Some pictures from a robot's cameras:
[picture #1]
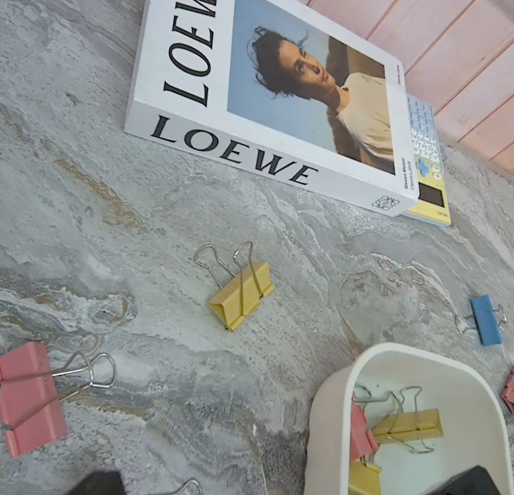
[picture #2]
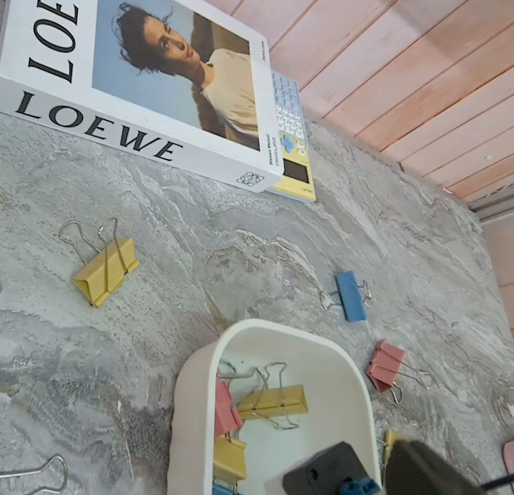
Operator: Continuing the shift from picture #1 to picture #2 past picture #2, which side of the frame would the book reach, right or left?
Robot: left
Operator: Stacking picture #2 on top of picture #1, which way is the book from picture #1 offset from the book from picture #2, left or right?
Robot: right
